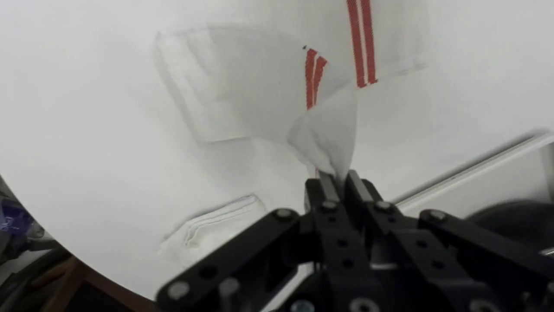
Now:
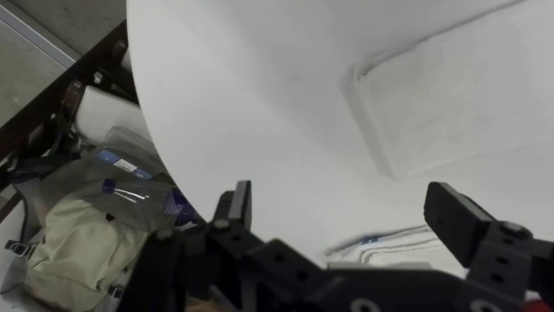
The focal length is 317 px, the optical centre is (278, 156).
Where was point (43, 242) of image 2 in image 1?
out of view
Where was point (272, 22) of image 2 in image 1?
out of view
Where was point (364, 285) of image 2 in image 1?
on the gripper
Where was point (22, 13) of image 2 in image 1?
out of view
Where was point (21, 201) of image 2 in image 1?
out of view
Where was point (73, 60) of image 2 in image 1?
out of view
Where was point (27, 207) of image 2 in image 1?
out of view
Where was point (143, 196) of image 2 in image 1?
out of view
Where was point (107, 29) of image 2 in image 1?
out of view
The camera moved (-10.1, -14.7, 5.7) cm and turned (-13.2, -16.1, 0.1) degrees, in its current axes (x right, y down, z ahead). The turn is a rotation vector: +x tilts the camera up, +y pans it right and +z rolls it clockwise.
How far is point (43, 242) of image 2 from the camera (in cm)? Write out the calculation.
In image 1: out of view, so can't triangulate
Estimated depth ~ 71.1 cm
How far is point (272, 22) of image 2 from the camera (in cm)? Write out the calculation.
In image 1: out of view, so can't triangulate
Estimated depth ~ 28.5 cm
